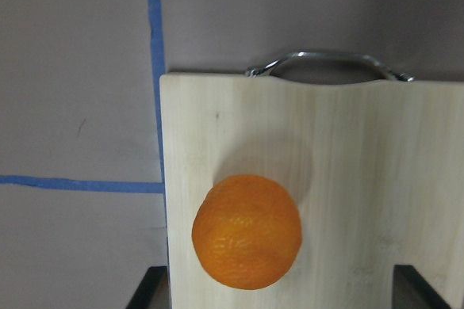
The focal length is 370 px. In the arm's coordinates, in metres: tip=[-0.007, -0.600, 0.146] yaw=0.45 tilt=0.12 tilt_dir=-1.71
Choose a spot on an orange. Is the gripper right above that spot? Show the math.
Orange: pixel (247, 230)
Where the gripper would land: (276, 210)
Gap right in the picture ≈ -0.017 m
Gap up in the picture ≈ -0.008 m
Picture right, in the arm's axes = (cos(yaw), sin(yaw)) = (cos(0.45), sin(0.45)) = (0.900, 0.435)
Picture up, in the arm's axes = (-sin(yaw), cos(yaw)) = (-0.435, 0.900)
Move = gap right × picture right + gap up × picture up = -0.017 × (0.900, 0.435) + (-0.008) × (-0.435, 0.900) = (-0.012, -0.015) m
Goal = tip + move = (-0.007, -0.600) + (-0.012, -0.015) = (-0.019, -0.615) m
Length of the move = √((-0.012)² + (-0.015)²) = 0.019 m
Lined up (within 0.02 m)? 0.019 < 0.02, so yes
